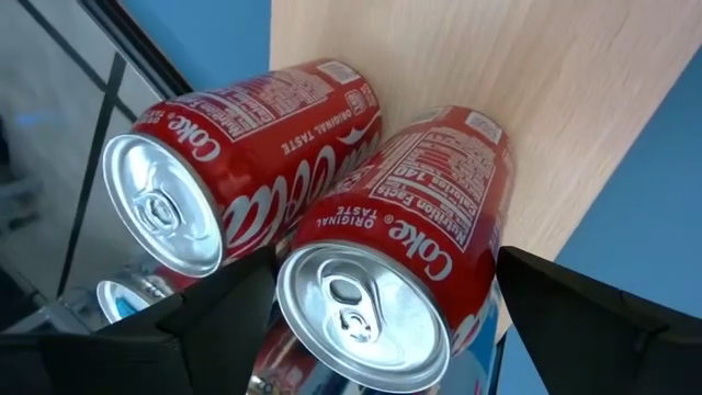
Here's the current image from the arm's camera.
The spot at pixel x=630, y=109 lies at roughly 14.7 cm from the camera.
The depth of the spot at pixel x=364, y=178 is 11.0 cm.
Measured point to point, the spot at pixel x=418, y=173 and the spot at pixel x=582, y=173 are 10.5 cm apart.
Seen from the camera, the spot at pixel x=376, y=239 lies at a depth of 8.9 cm.
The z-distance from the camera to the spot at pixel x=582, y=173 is 16.7 cm.
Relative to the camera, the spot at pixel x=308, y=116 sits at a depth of 14.8 cm.
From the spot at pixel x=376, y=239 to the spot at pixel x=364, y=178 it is 2.7 cm.
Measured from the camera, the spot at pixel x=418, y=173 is 11.0 cm away.
